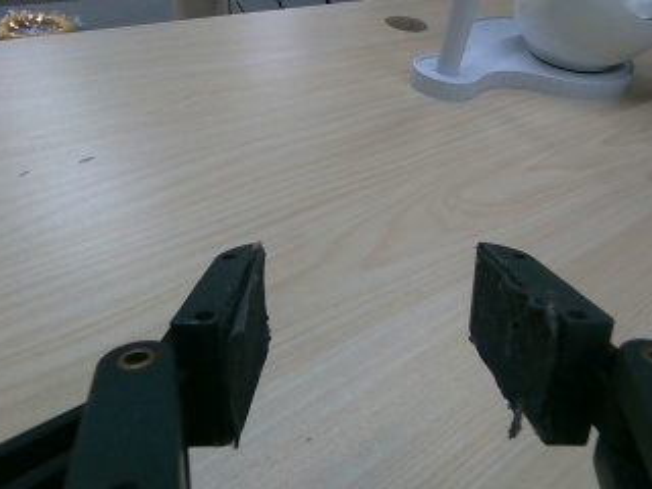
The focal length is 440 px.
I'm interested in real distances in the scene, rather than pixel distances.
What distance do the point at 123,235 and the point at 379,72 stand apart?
26.7 centimetres

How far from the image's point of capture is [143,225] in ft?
0.747

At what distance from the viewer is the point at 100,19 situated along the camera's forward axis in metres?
2.019

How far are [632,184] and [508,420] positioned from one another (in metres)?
0.220

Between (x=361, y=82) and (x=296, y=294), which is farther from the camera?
(x=361, y=82)

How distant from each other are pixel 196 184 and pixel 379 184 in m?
0.108

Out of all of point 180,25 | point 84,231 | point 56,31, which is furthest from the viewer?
point 56,31

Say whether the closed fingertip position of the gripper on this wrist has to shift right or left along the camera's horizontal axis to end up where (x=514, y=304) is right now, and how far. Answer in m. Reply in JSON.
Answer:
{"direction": "right", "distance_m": 0.024}

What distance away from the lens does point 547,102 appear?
1.238 feet

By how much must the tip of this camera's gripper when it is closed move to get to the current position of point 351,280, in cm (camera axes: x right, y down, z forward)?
(0.1, 1.0, 10.1)

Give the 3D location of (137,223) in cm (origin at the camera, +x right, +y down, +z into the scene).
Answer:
(-9.7, -1.1, 22.9)

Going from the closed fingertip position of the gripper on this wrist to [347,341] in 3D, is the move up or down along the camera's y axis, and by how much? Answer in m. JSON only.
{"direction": "down", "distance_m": 0.034}

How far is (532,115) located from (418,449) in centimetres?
30.1

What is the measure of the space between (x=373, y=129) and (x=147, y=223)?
0.557 feet

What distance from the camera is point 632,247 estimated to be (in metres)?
0.251

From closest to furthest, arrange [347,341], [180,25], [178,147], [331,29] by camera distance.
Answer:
[347,341] → [178,147] → [180,25] → [331,29]

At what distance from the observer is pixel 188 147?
0.280m

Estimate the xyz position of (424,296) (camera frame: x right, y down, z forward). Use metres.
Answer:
(0.047, 0.025, 0.211)

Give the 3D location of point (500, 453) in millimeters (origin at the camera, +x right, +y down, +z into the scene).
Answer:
(64, 77, 161)

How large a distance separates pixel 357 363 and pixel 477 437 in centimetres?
5.3

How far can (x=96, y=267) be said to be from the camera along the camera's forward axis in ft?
0.674

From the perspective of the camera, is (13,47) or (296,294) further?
(13,47)

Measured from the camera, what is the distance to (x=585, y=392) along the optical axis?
72mm

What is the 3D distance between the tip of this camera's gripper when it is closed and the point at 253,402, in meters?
0.084

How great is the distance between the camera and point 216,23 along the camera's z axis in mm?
435

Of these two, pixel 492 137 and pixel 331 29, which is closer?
pixel 492 137

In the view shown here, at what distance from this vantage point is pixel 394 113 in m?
0.338
